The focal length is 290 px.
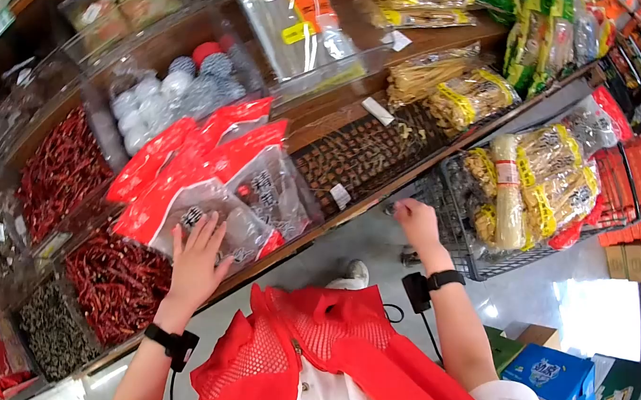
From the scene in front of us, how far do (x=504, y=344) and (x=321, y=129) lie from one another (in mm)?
1275

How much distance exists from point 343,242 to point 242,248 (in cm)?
89.7

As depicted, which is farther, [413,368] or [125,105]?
[125,105]

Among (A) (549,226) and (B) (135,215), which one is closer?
(B) (135,215)

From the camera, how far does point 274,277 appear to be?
1.301 meters

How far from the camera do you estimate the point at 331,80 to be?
597mm

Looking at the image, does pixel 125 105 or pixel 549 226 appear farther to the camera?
pixel 549 226

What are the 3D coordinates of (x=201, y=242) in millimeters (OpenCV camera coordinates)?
(-190, 64, 436)

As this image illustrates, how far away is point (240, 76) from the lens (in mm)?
607

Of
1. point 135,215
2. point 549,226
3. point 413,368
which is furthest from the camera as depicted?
point 549,226

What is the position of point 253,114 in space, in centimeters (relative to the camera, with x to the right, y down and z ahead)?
(-11.7, -15.5, 50.1)

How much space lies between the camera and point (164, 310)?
1.145 ft

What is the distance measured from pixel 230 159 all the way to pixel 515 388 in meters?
0.535

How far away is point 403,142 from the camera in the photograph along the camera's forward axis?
79.1 cm

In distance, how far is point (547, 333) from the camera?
1371mm

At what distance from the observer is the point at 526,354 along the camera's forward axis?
0.926 metres

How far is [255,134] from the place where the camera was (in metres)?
0.504

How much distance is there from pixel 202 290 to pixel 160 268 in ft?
0.747

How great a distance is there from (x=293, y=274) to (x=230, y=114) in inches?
37.81

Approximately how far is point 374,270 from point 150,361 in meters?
1.285

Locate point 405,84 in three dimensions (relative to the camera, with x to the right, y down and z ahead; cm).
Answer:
(22.9, -31.7, 72.5)

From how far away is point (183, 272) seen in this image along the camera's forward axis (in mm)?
389

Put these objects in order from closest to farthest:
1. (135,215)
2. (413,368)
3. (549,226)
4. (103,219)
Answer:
(413,368) < (135,215) < (103,219) < (549,226)
